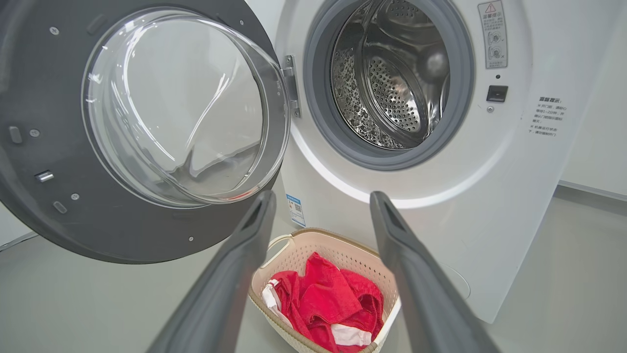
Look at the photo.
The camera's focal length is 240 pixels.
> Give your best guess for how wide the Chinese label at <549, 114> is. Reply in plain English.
The Chinese label at <549, 114> is roughly 3.4 centimeters across.
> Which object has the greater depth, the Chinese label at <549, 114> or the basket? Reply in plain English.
Of the Chinese label at <549, 114> and the basket, the one with the larger depth is the basket.
